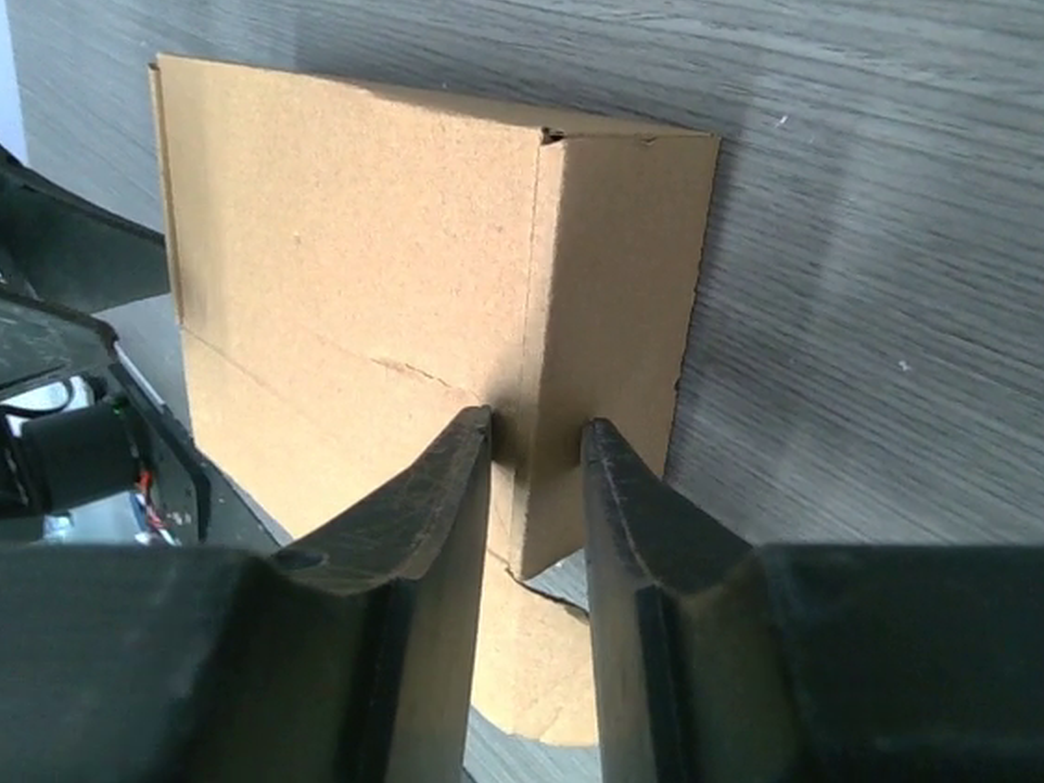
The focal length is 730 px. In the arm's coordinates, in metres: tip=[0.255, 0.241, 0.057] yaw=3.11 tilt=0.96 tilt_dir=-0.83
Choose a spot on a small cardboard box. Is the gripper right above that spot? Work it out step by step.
Small cardboard box: pixel (394, 256)
Spot straight below the gripper: (534, 428)
Error right in the picture ≈ -0.033 m
Error up in the picture ≈ 0.033 m
Picture right, in the arm's axes = (cos(yaw), sin(yaw)) = (cos(3.11), sin(3.11)) = (-1.000, 0.032)
Picture up, in the arm's axes = (-sin(yaw), cos(yaw)) = (-0.032, -1.000)
Move = error right * picture right + error up * picture up = -0.033 * (-1.000, 0.032) + 0.033 * (-0.032, -1.000) = (0.032, -0.034) m
New position = tip + move = (0.255, 0.241) + (0.032, -0.034) = (0.287, 0.207) m
Length of the move = sqrt(0.032^2 + (-0.034)^2) = 0.047 m
Lined up (within 0.02 m)? 0.047 >= 0.02, so no
